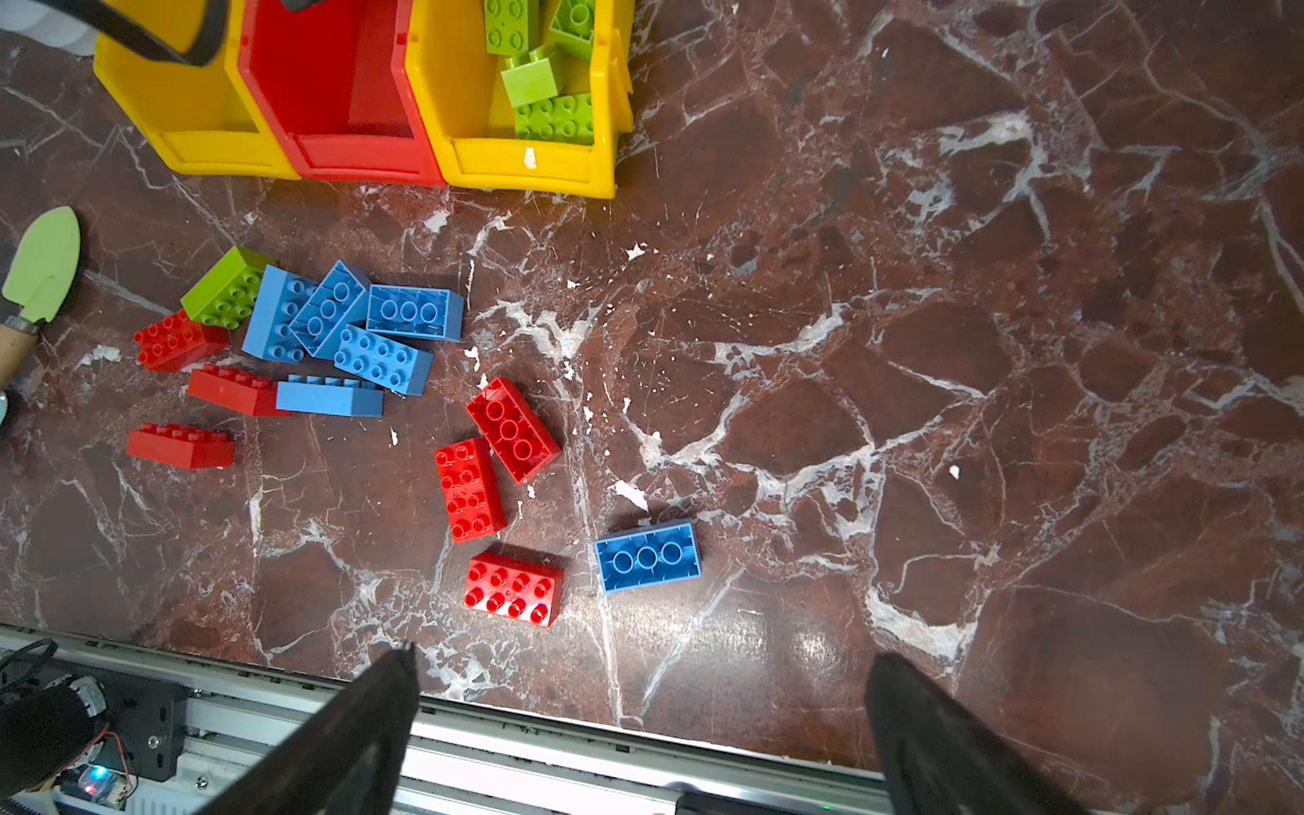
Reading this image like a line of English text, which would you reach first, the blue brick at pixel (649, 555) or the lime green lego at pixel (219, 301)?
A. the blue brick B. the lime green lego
B
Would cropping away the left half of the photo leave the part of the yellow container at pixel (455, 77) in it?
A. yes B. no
B
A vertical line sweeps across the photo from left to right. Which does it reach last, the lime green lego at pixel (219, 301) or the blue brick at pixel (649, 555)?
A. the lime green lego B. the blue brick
B
